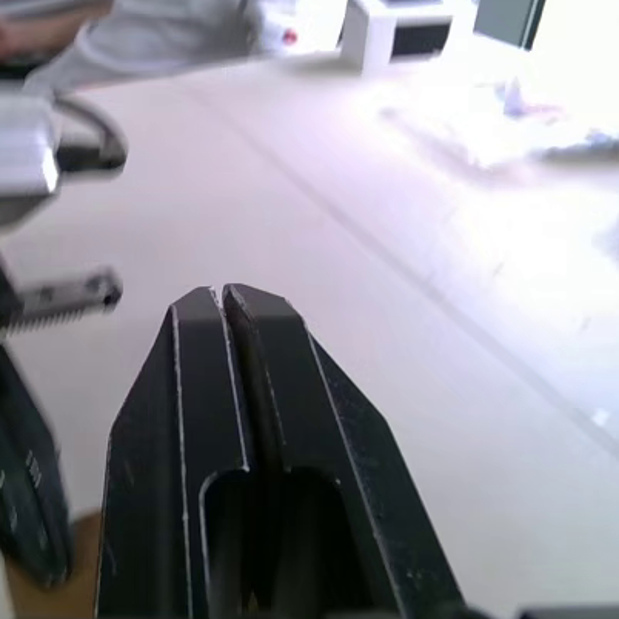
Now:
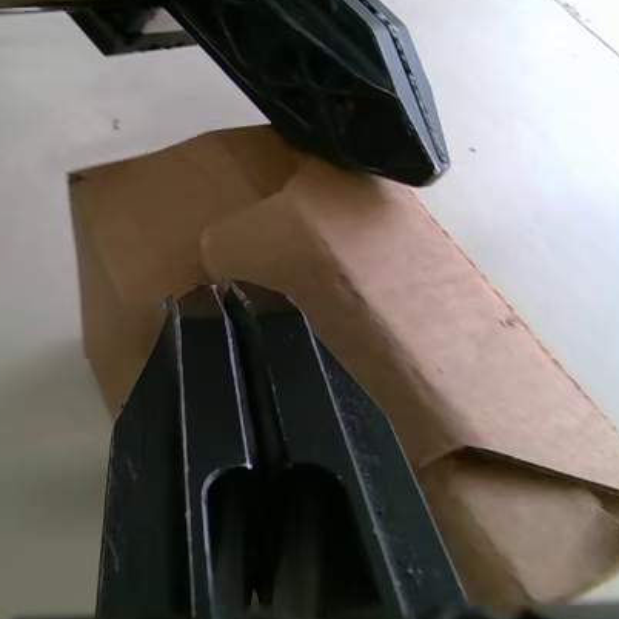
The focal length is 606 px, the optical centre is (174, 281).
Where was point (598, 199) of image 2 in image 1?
[461, 479]
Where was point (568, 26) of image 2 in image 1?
[432, 312]
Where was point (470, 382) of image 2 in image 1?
out of view
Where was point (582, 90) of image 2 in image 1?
[445, 372]
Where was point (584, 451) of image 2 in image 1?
out of view
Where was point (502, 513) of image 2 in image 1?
out of view
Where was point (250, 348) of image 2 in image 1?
on the gripper
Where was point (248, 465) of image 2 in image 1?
on the gripper
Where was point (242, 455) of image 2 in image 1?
on the gripper
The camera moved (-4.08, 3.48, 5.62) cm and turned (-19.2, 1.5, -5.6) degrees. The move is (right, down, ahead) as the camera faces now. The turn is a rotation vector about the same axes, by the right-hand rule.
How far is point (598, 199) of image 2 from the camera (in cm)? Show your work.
Match in image 1: (461, 479)
Lens distortion: small
With the camera's turn undone = (461, 479) rotated by (19.2, -1.5, 5.6) degrees = (417, 293)
Disparity in x = 417 - 598 = -181 px
Pixels from centre = 417 - 174 = 243 px
Depth = (focal length · move right - pixels from centre · move ahead) / disparity = (606 · (-4.08) - 243 · 5.62) / (-181) = (-2472.48 - 1365.66) / (-181) = -3838.14 / (-181) = 21.2 cm
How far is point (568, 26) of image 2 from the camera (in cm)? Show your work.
Match in image 1: (432, 312)
Lens distortion: too large to triangulate
Estimated depth ≈ 26.8 cm
